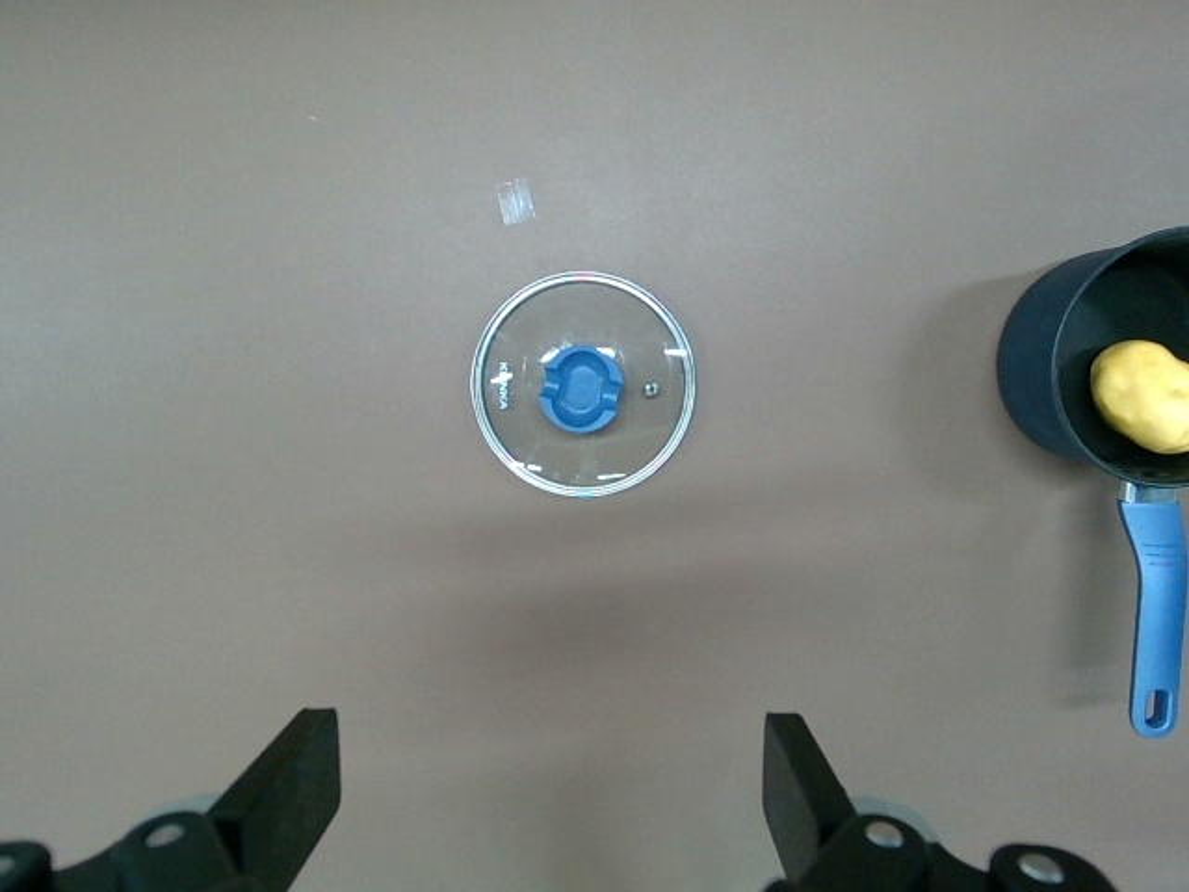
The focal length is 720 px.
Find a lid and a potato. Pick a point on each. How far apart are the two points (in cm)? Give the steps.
Lid: at (586, 385), depth ≈ 50.9 cm
Potato: at (1137, 394), depth ≈ 48.0 cm
Offset across the image ≈ 37.2 cm
Depth offset = 50.9 − 48.0 = 2.9 cm
Total distance = √(offset across the image² + depth offset²) = √(37.2² + 2.9²) = 37.3 cm
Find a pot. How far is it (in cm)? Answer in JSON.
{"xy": [1041, 363], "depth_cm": 48.3}
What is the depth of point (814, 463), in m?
0.56
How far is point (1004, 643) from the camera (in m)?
0.58
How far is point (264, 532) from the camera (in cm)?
57.6
